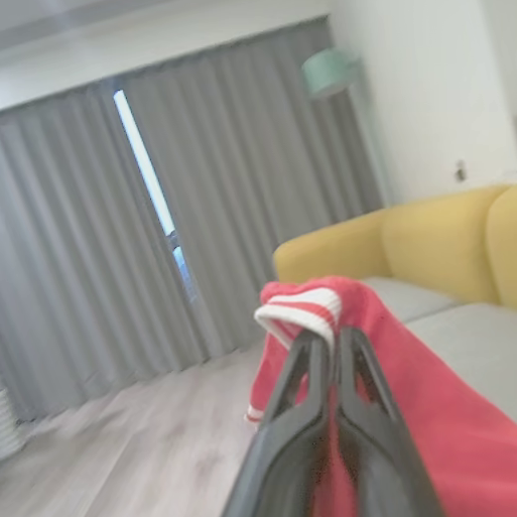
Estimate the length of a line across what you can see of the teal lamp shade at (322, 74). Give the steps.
True span ≈ 31.1 cm
Edge pixels: (305, 80), (354, 64)
Apparent span = √((354 − 305)² + (80 − 64)²) = 52 px
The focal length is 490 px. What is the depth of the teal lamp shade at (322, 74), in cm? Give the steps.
Depth = focal length × true span ÷ apparent span = 490 × 31.1 ÷ 52 = 293.1 cm
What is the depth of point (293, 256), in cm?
275.1
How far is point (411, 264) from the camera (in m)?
2.341
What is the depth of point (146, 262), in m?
3.490
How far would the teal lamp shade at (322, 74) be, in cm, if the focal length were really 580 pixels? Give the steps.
Depth = focal length × true span ÷ apparent span = 580 × 31.1 ÷ 52 = 346.9 cm
